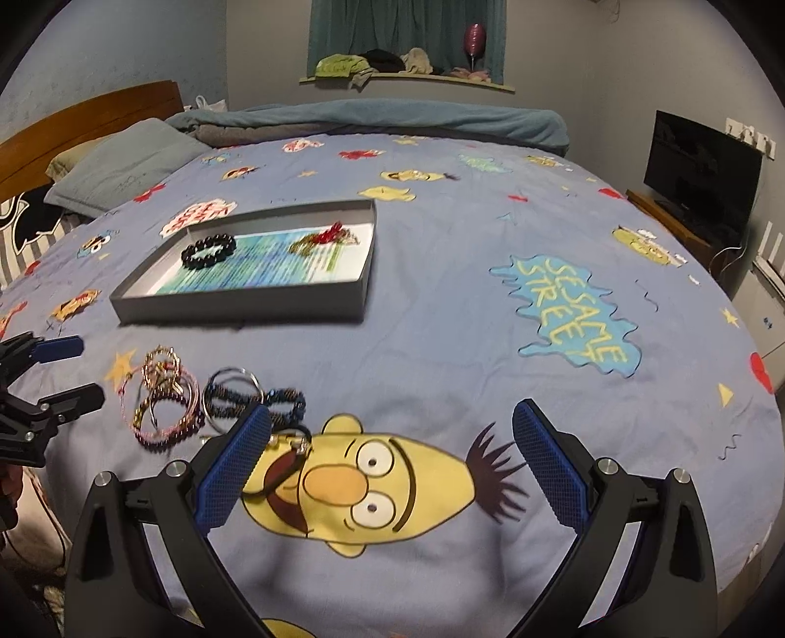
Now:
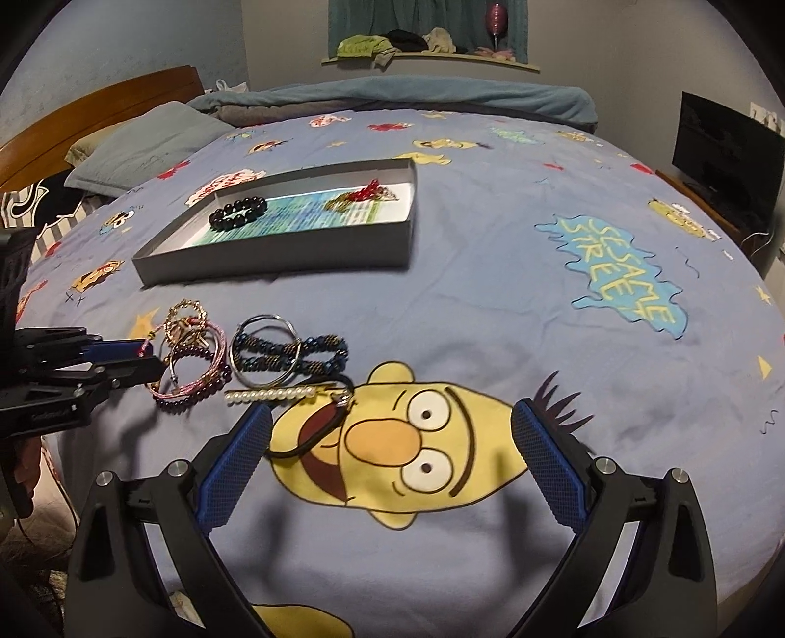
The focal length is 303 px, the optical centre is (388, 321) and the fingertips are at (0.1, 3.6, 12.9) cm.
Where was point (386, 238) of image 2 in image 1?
[342, 293]
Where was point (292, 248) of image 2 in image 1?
[256, 300]
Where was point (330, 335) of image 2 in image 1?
[289, 388]
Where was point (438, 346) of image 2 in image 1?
[385, 401]
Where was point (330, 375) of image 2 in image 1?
[290, 425]
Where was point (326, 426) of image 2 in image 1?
[287, 470]
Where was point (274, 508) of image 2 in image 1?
[247, 539]
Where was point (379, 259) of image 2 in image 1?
[337, 311]
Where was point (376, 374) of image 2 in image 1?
[330, 425]
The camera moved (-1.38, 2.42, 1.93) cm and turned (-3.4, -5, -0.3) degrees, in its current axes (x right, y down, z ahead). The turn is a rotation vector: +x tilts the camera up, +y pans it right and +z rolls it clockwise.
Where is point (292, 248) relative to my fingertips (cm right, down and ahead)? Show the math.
Same point in image 1: (256, 300)
Lens distortion: too large to triangulate
Estimated depth: about 21.2 cm
Right of the camera: about -7.1 cm
Down from the camera: about -5.5 cm
From the fingertips = (right, down, depth) - fingertips = (-7.1, -5.5, 21.2) - (0.1, 3.6, 12.9) = (-7.2, -9.1, 8.3) cm
Would closing now pinch that exact spot? no
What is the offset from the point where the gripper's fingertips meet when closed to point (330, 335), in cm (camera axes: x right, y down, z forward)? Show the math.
Same point in image 1: (289, 388)
Lens distortion: too large to triangulate
Estimated depth: about 17.7 cm
Right of the camera = (x - centre x) * depth / focal length = (330 - 388) * 17.7 / 303 = -3.4 cm
Down from the camera = (y - centre y) * depth / focal length = (335 - 321) * 17.7 / 303 = 0.8 cm
From the fingertips = (right, down, depth) - fingertips = (-3.4, 0.8, 17.7) - (0.1, 3.6, 12.9) = (-3.5, -2.8, 4.8) cm
Would closing now pinch that exact spot? no
